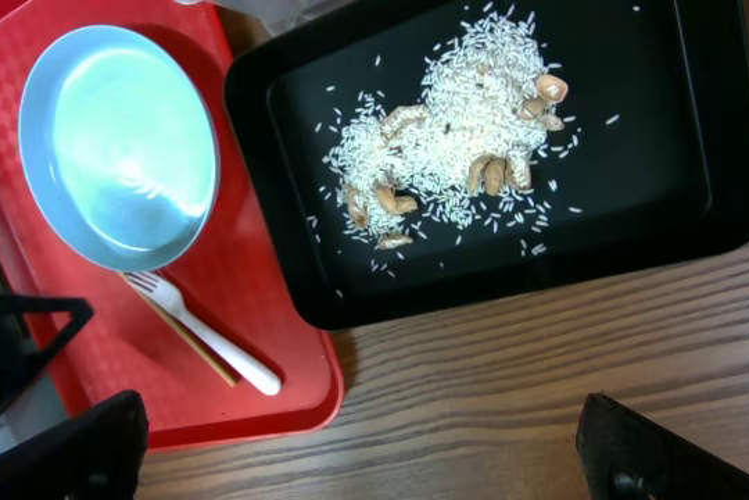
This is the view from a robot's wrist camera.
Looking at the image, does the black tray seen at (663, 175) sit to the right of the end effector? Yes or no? yes
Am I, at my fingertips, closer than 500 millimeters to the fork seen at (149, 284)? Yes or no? yes
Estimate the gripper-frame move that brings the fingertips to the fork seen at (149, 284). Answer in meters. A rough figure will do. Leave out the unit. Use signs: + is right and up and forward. (-0.18, -0.11, 0.26)
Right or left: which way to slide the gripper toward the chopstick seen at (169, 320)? left
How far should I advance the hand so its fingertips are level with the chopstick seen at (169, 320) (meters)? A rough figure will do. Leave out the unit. 0.25
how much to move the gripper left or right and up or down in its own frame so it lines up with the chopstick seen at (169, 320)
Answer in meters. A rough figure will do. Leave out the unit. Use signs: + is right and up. (-0.17, -0.14)
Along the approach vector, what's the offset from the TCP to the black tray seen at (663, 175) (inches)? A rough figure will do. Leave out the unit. 7
